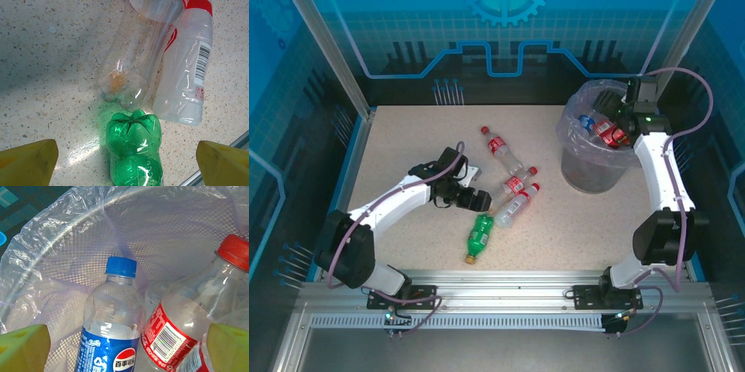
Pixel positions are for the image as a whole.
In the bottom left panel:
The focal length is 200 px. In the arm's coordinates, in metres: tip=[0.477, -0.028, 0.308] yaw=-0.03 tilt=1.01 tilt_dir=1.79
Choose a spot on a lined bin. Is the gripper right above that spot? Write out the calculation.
Lined bin: at (64, 228)
Where the gripper would land: (168, 348)
Error right in the picture ≈ -0.058 m
Error up in the picture ≈ 0.085 m
Picture right, in the arm's axes = (cos(yaw), sin(yaw)) = (cos(-0.03), sin(-0.03)) = (1.000, -0.030)
Picture up, in the arm's axes = (-sin(yaw), cos(yaw)) = (0.030, 1.000)
Move = error right × picture right + error up × picture up = -0.058 × (1.000, -0.030) + 0.085 × (0.030, 1.000) = (-0.055, 0.087) m
Goal = tip + move = (0.477, -0.028) + (-0.055, 0.087) = (0.422, 0.059) m
Length of the move = √((-0.055)² + 0.087²) = 0.103 m
Lined up (within 0.02 m)? 0.103 ≥ 0.02, so no
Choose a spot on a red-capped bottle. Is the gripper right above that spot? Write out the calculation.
Red-capped bottle: at (189, 320)
Where the gripper would land: (168, 348)
Error right in the picture ≈ 0.021 m
Error up in the picture ≈ 0.021 m
Picture right, in the arm's axes = (cos(yaw), sin(yaw)) = (cos(-0.03), sin(-0.03)) = (1.000, -0.030)
Picture up, in the arm's axes = (-sin(yaw), cos(yaw)) = (0.030, 1.000)
Move = error right × picture right + error up × picture up = 0.021 × (1.000, -0.030) + 0.021 × (0.030, 1.000) = (0.022, 0.020) m
Goal = tip + move = (0.477, -0.028) + (0.022, 0.020) = (0.499, -0.008) m
Length of the move = √(0.022² + 0.020²) = 0.030 m
Lined up (within 0.02 m)? 0.030 ≥ 0.02, so no
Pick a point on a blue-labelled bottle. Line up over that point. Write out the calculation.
Blue-labelled bottle: at (112, 340)
Where the gripper would land: (168, 348)
Error right in the picture ≈ -0.043 m
Error up in the picture ≈ 0.007 m
Picture right, in the arm's axes = (cos(yaw), sin(yaw)) = (cos(-0.03), sin(-0.03)) = (1.000, -0.030)
Picture up, in the arm's axes = (-sin(yaw), cos(yaw)) = (0.030, 1.000)
Move = error right × picture right + error up × picture up = -0.043 × (1.000, -0.030) + 0.007 × (0.030, 1.000) = (-0.043, 0.008) m
Goal = tip + move = (0.477, -0.028) + (-0.043, 0.008) = (0.434, -0.020) m
Length of the move = √((-0.043)² + 0.008²) = 0.044 m
Lined up before the move (within 0.02 m)? 0.044 ≥ 0.02, so no
